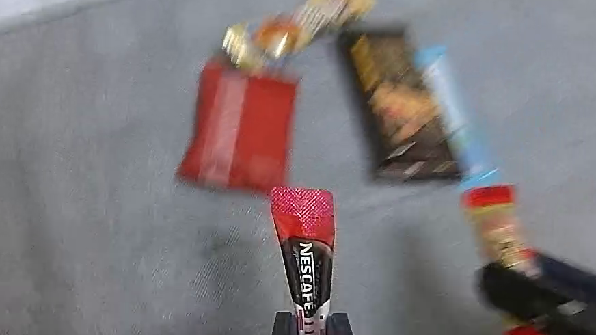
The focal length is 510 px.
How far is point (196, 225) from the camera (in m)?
0.24
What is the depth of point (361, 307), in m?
0.23
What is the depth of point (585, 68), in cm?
36.7
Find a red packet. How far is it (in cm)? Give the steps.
Pixel: (245, 113)
Edge pixels: (195, 119), (289, 142)
Size in pixels = √((289 − 195)² + (142 − 119)²) = 97 px
Physical size ≈ 5.2 cm
Depth = focal length × physical size ÷ size in pixels = 510 × 5.2 ÷ 97 = 27.3 cm
